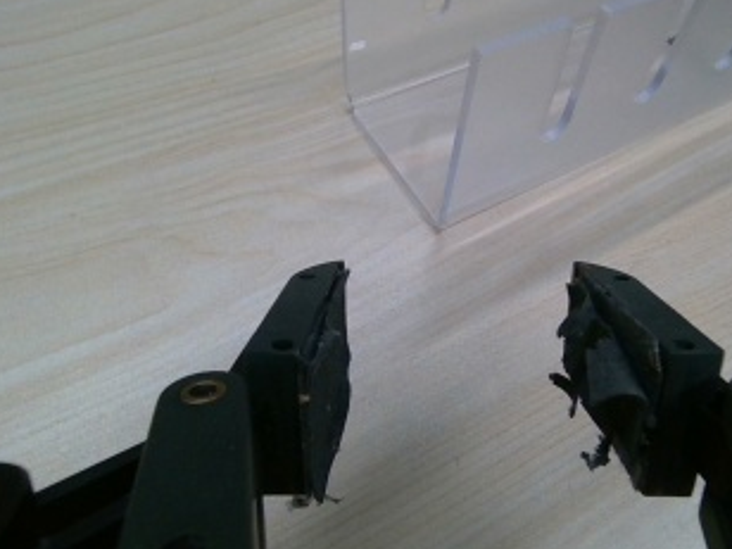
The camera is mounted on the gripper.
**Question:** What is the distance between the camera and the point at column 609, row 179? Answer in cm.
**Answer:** roughly 18.5 centimeters

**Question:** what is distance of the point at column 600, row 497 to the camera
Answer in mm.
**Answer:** roughly 130 millimeters

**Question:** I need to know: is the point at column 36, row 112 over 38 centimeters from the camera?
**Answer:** no

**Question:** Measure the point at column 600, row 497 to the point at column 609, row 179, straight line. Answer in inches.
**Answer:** roughly 4.5 inches

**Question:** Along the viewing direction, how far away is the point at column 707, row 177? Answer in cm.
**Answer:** roughly 18.7 centimeters

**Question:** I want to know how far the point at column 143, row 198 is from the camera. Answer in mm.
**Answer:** roughly 181 millimeters

